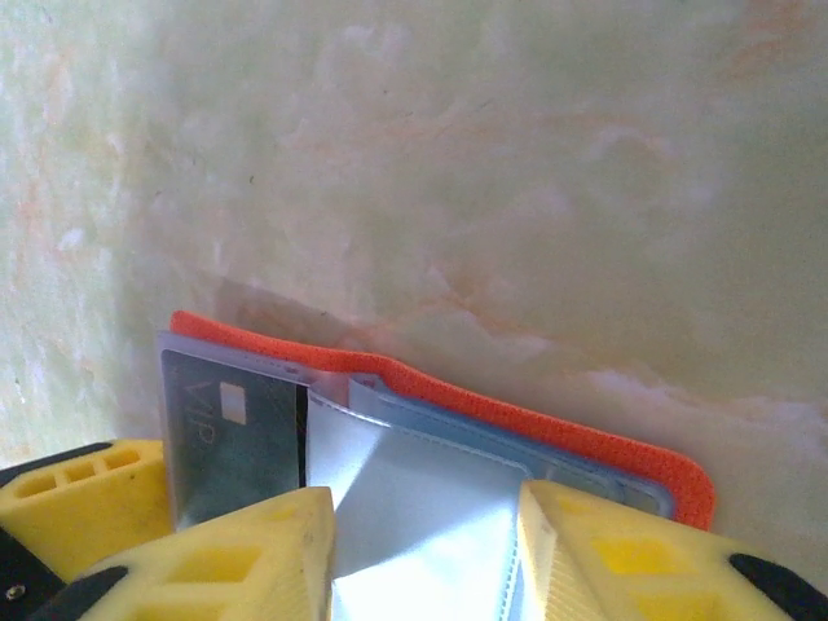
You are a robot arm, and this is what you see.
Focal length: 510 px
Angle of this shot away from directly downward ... 38°
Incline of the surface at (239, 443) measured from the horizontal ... 8°
